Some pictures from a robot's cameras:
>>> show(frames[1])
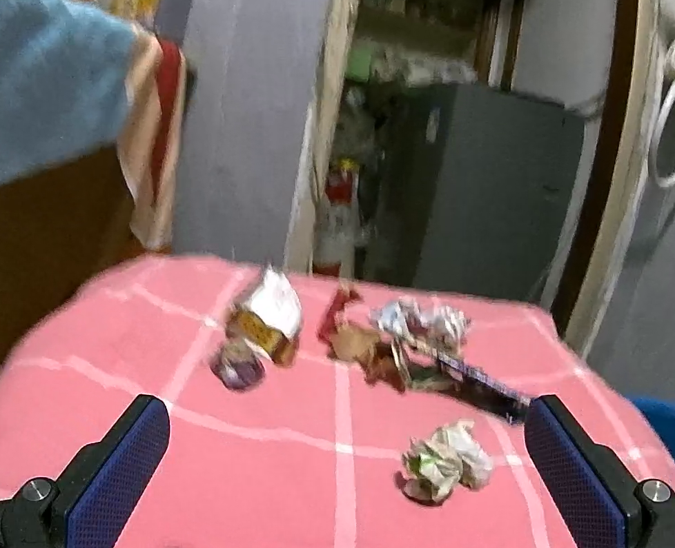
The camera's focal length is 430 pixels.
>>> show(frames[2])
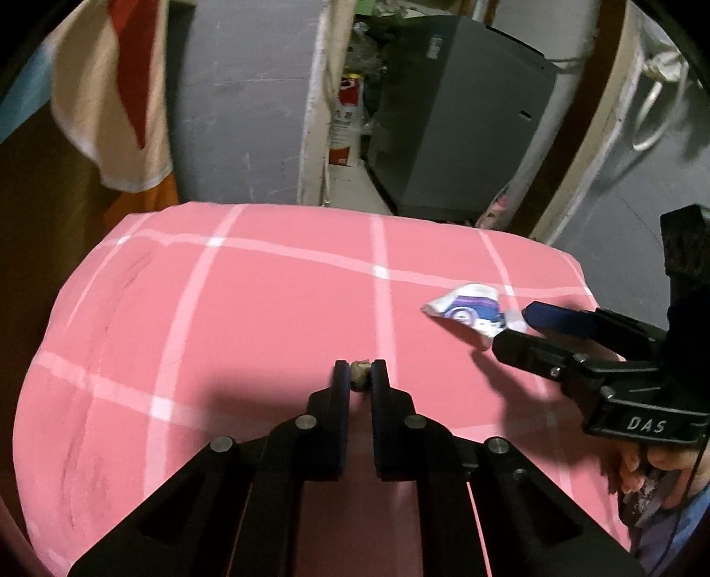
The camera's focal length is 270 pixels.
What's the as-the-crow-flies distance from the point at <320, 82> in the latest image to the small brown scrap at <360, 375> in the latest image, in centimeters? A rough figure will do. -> 45 centimeters
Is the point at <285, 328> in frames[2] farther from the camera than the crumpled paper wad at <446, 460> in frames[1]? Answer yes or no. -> No
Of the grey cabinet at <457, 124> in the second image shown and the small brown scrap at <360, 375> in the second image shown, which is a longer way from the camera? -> The grey cabinet
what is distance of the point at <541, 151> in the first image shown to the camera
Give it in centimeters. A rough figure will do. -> 114 centimeters
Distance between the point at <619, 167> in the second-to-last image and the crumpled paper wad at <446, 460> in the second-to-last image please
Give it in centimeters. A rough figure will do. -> 93 centimeters
